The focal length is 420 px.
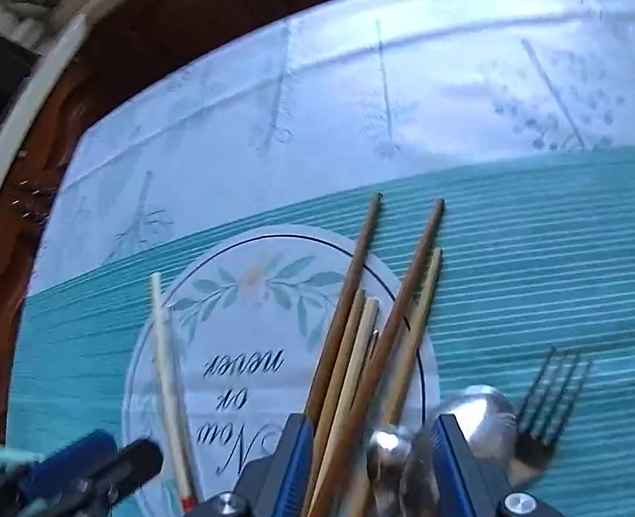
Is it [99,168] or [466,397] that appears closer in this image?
[466,397]

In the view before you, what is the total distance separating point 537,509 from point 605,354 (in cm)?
10.5

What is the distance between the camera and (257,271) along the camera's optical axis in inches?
9.21

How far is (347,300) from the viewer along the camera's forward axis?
196 millimetres

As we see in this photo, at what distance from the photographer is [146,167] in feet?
1.155

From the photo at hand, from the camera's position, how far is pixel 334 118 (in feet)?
0.868

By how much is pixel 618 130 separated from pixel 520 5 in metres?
0.150

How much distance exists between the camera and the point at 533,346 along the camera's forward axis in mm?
151

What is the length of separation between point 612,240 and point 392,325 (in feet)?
0.364

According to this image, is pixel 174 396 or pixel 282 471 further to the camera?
pixel 174 396

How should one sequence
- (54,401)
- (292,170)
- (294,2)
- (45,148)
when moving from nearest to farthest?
1. (292,170)
2. (54,401)
3. (45,148)
4. (294,2)

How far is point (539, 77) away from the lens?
211 mm

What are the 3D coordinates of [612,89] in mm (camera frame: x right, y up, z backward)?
(170, 111, -187)

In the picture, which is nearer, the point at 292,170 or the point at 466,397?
the point at 466,397

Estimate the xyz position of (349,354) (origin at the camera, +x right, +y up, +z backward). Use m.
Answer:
(0.014, -0.044, -0.184)

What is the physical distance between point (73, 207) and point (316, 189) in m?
0.321

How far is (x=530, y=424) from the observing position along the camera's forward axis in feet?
0.448

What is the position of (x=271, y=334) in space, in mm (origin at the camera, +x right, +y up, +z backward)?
(-24, -39, -212)

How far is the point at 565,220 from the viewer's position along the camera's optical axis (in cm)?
16.8

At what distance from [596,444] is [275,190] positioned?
0.221 m

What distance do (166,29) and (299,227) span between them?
0.721 m

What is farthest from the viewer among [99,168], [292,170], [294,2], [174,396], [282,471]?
[294,2]

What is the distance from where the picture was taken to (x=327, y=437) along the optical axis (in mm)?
172
